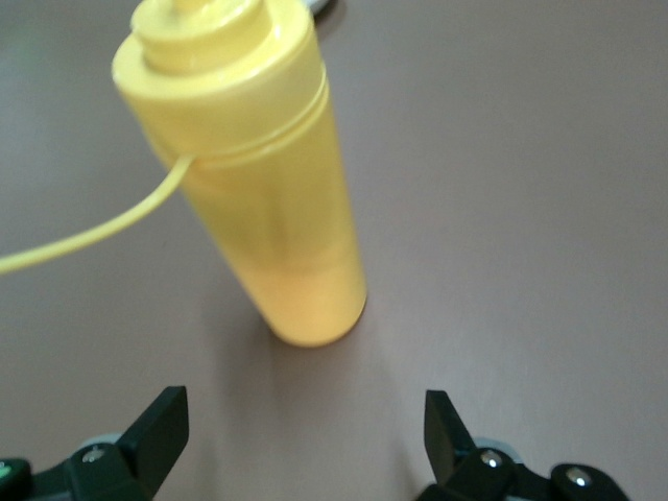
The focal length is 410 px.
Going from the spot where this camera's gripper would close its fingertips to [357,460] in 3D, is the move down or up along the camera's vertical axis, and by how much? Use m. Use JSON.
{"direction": "down", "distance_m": 0.042}

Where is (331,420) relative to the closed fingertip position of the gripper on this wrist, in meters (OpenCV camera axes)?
(0.008, 0.027, 0.044)

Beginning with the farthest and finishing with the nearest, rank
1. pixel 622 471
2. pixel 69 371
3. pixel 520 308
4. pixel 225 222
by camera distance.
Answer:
pixel 69 371, pixel 520 308, pixel 622 471, pixel 225 222

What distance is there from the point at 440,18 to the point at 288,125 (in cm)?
39.6

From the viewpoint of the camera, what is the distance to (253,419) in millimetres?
214

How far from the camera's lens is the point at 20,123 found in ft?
1.409

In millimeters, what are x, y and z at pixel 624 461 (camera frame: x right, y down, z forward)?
(128, 93, 179)

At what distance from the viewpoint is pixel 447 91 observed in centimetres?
35.0

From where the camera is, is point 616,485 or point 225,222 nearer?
point 616,485

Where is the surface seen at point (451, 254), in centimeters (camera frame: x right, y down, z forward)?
(7.2, 0.1, 25.4)

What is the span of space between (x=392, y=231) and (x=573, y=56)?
9.70 inches

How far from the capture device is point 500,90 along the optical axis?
340mm

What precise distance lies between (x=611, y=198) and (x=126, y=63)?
0.918 ft

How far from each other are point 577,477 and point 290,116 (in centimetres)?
11.7

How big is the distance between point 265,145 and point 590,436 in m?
0.194

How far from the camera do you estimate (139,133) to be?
0.384 metres

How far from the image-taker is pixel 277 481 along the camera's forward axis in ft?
0.640

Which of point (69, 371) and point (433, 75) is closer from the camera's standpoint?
point (69, 371)

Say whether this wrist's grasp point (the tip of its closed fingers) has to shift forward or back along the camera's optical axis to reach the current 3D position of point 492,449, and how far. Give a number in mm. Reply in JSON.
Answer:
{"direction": "back", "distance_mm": 57}

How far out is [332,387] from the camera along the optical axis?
218 millimetres

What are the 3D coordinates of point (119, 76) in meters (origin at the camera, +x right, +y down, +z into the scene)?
(-0.059, -0.048, 0.108)

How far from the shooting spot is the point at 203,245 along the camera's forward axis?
0.951 feet

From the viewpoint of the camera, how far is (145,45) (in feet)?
0.341

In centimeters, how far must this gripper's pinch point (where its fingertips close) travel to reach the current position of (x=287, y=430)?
5.7

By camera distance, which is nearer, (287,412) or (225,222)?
(225,222)

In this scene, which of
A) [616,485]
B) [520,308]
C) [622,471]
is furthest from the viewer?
[520,308]

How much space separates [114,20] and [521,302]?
0.629 m
